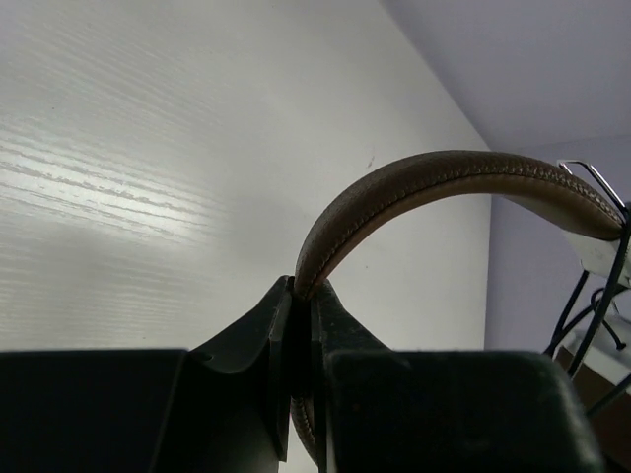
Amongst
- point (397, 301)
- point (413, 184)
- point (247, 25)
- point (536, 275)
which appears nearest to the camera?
point (413, 184)

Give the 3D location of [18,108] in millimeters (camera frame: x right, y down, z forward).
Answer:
(-140, -62, 178)

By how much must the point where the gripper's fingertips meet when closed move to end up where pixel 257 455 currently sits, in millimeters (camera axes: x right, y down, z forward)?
(-5, 23, -79)

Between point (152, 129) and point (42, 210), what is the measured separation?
0.076 metres

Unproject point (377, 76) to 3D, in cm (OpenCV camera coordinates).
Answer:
(6.7, -18.9, 43.8)

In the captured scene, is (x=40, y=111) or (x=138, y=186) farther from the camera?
(x=138, y=186)

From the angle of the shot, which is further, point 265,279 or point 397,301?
point 397,301

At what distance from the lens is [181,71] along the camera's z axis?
245 mm

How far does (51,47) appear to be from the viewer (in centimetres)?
18.9

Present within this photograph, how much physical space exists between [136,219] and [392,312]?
1.045ft

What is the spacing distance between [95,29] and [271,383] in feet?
0.731

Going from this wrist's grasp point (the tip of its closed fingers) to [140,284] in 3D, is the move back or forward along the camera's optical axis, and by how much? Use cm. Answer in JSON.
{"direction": "forward", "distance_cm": 7.3}

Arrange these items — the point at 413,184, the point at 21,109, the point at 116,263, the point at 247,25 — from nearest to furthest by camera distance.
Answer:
1. the point at 413,184
2. the point at 21,109
3. the point at 116,263
4. the point at 247,25

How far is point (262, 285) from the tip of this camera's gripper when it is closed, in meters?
0.152

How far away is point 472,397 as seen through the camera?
32 mm

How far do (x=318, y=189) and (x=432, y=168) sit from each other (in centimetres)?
24.6

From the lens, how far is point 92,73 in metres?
0.203

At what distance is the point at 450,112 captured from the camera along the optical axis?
2.022ft

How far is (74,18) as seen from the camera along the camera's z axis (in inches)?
7.77

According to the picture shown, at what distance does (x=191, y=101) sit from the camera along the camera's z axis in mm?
251

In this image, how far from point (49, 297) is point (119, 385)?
0.632 feet

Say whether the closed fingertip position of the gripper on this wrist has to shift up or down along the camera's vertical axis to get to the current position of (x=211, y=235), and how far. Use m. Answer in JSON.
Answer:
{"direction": "up", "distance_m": 0.021}

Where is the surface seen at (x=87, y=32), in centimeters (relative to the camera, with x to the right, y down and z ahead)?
(-12.2, -11.1, 20.2)

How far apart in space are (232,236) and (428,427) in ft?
0.837

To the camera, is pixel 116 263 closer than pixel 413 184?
No

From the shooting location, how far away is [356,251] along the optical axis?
0.398m

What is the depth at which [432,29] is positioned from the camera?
1.644 ft
